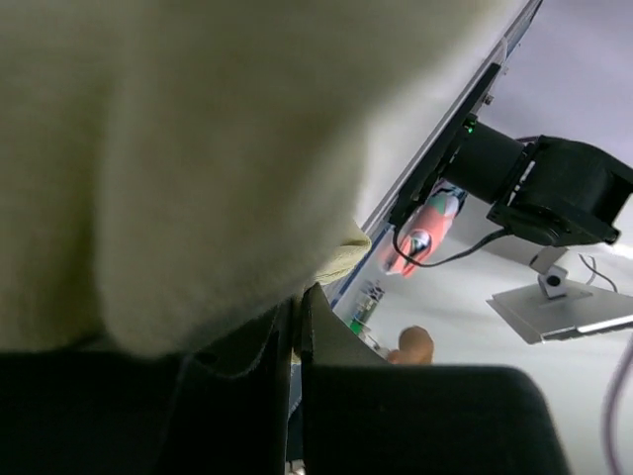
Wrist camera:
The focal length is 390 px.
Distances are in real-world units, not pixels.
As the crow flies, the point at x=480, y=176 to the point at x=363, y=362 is 0.327 meters.
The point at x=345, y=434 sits 0.030 meters from the camera.
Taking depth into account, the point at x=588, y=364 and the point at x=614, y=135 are 0.520 meters apart.
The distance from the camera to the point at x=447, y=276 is 0.945 meters.
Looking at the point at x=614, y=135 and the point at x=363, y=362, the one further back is the point at x=614, y=135.
